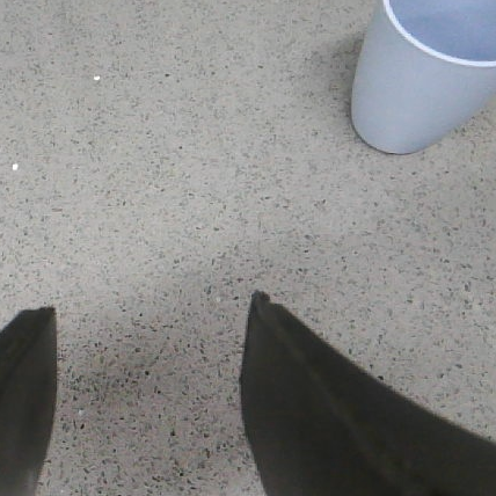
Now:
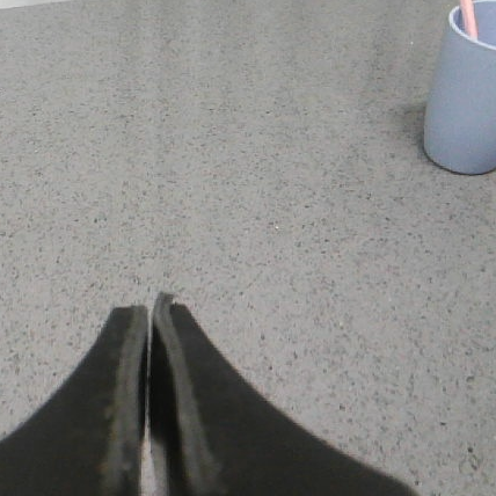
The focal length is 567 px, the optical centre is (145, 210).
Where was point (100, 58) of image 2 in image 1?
out of view
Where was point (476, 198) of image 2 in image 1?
[408, 191]
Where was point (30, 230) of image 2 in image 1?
out of view
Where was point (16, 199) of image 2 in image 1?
out of view
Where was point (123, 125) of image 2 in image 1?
out of view
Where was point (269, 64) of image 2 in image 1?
out of view
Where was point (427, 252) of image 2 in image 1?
[349, 281]
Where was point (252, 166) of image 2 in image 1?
[151, 171]
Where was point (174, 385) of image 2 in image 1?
on the gripper
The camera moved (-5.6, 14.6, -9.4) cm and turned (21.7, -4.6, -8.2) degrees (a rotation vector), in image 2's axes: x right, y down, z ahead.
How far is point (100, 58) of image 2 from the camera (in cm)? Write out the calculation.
Match in image 1: out of view, so can't triangulate
Estimated depth ≈ 56.6 cm
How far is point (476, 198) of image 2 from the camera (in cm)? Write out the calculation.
Match in image 1: (408, 191)
Lens distortion: small
Without the rotation = (408, 191) rotated by (-21.7, 4.6, 8.2) degrees = (473, 465)
Parallax in y = 465 − 198 = 267 px
Pixels from centre = 465 − 210 = 255 px
Depth = (focal length × move down − pixels from centre × move ahead) / parallax = (567 × 14.6 − 255 × (-9.4)) / 267 = (8278.2 − (-2397)) / 267 = 10675.2 / 267 = 40.0 cm
